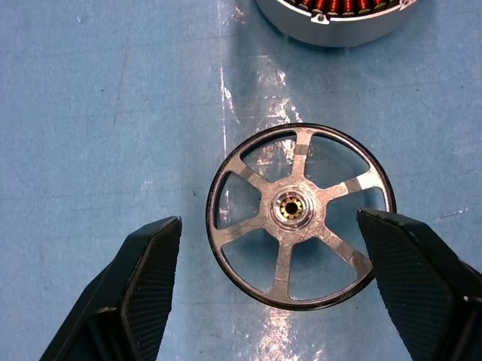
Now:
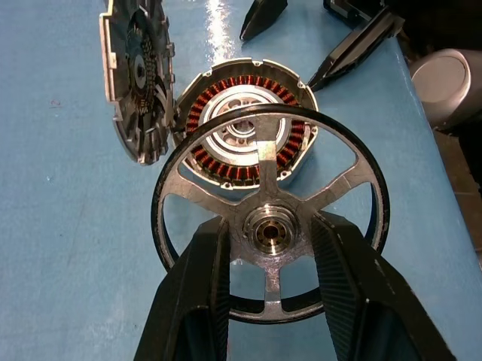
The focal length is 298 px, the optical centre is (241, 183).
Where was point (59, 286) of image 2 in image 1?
[107, 147]
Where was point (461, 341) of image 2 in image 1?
out of view
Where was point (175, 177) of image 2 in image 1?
moved
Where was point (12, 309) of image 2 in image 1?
[61, 169]
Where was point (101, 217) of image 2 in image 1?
[148, 69]
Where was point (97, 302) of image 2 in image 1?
[151, 167]
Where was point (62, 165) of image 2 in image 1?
[94, 1]
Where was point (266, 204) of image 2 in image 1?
moved
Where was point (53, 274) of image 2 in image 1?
[99, 135]
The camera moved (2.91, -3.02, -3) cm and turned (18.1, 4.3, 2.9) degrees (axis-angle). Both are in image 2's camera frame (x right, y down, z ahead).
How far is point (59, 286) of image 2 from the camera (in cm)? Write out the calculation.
In image 1: (107, 147)
Lens distortion: small
With the camera's turn undone = (107, 147) rotated by (-18.1, -4.3, -2.9) degrees = (77, 250)
Disparity in y = 250 − 286 = -36 px
Pixels from centre = 250 − 183 = 67 px
Depth = (focal length × move down − pixels from centre × move ahead) / disparity = (298 × (-3.02) − 67 × (-3)) / (-36) = (-899.96 − (-201)) / (-36) = -698.96 / (-36) = 19.4 cm
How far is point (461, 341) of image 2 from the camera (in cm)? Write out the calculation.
In image 1: out of view, so can't triangulate
Depth by eye ≈ 17.2 cm
